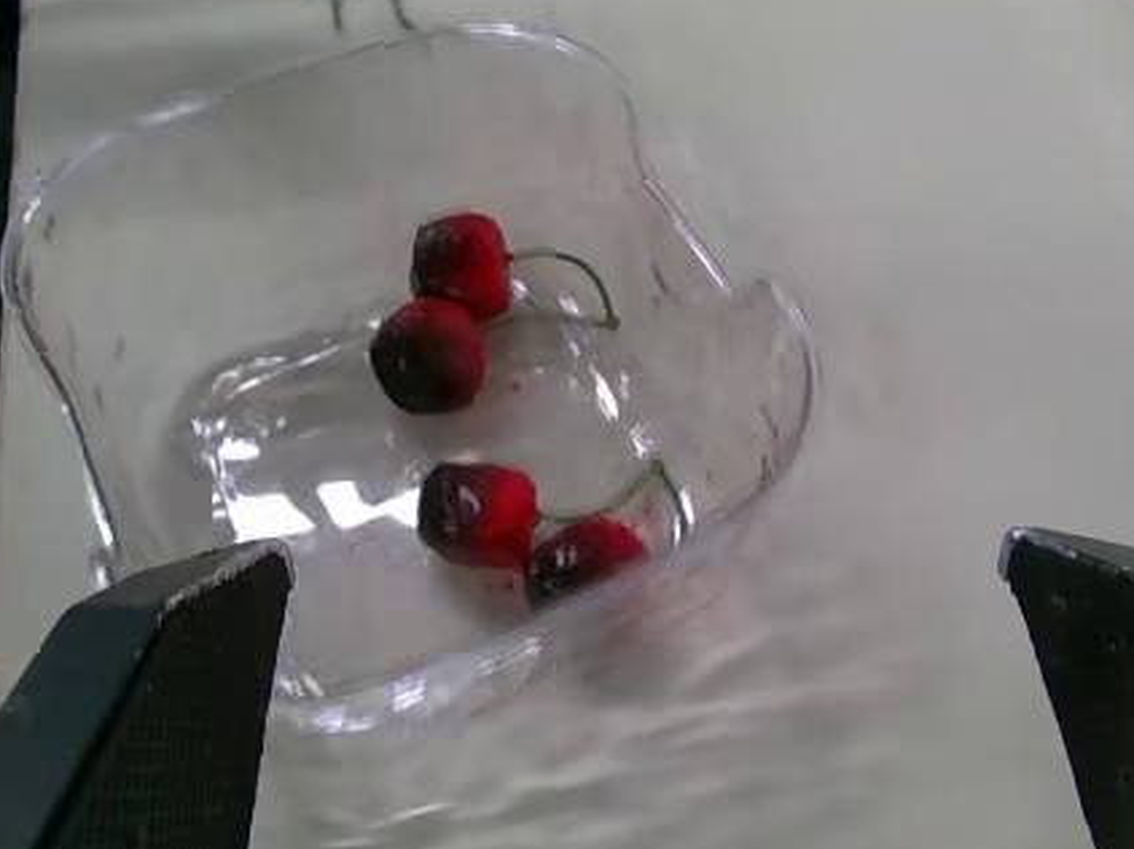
**Question:** Looking at the red cherry at (428, 347), how wide is it?
**Answer:** Somewhere near 30 millimetres.

**Question:** Distance between the green stem at (536, 253) and the red cherry at (428, 347) please
**Answer:** roughly 58 millimetres

